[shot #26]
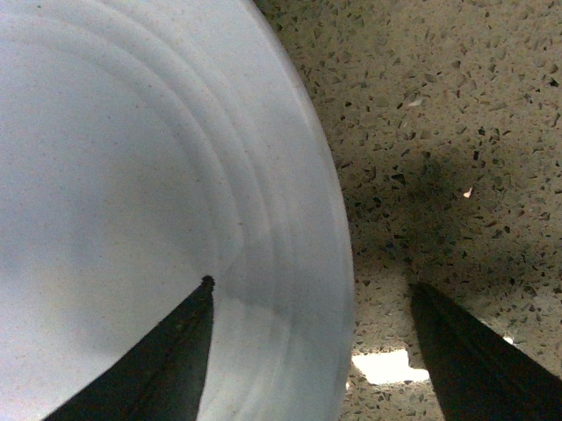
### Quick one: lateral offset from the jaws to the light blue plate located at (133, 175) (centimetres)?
left: 5.5cm

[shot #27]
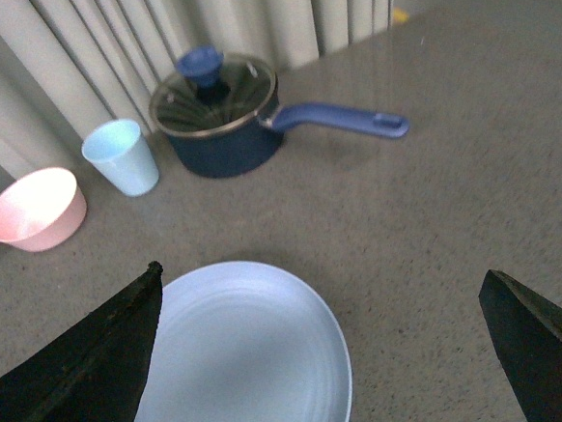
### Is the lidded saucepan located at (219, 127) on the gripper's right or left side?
left

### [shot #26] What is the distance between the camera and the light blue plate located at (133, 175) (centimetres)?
11.1cm

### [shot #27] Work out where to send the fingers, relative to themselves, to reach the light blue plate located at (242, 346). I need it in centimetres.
left: 5.0cm; down: 23.7cm; forward: 16.8cm

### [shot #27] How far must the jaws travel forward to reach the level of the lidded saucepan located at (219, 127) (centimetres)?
35.1cm

